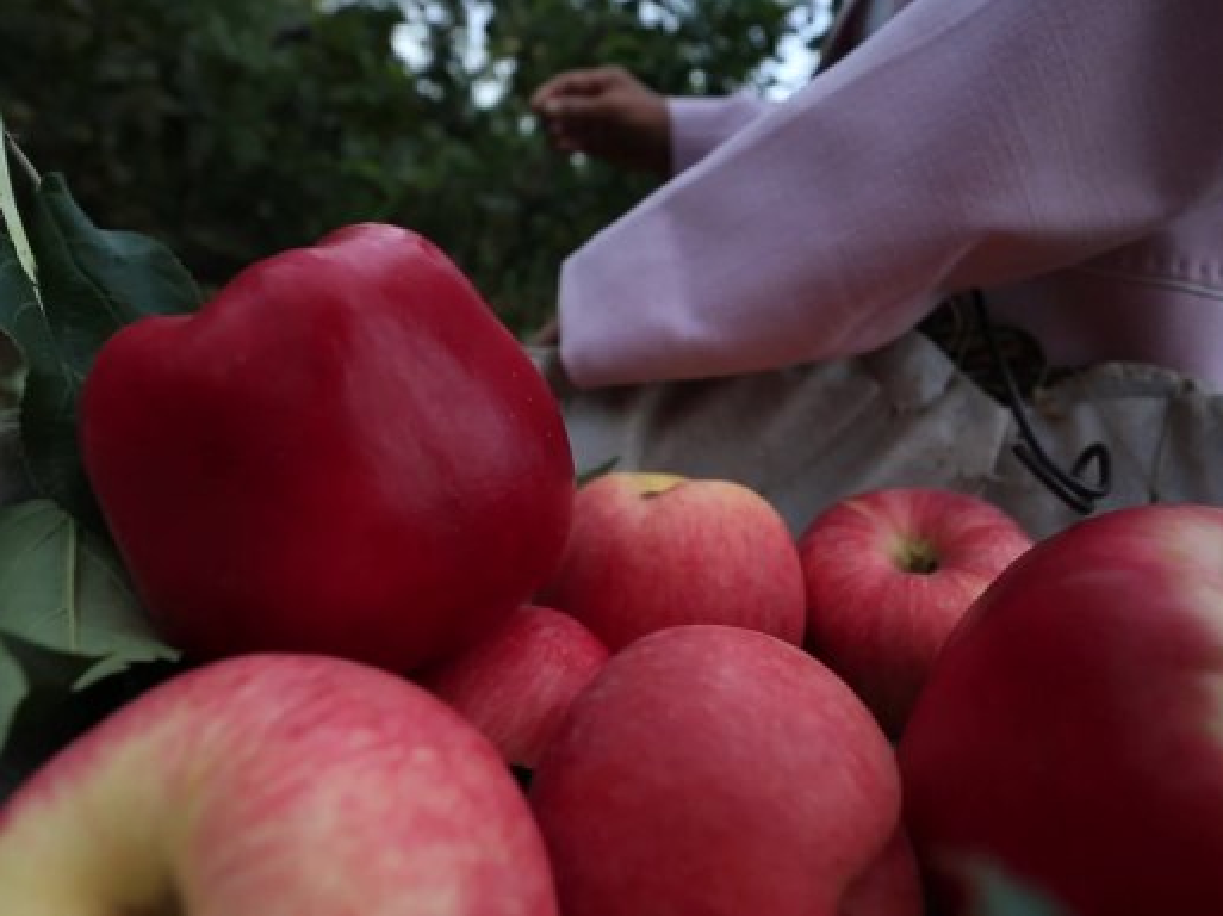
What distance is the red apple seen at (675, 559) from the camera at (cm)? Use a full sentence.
From the lens, the red apple seen at (675, 559) is about 54.4 cm away.
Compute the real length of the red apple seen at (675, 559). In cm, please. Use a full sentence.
Physically, the red apple seen at (675, 559) is about 7.3 cm in length.
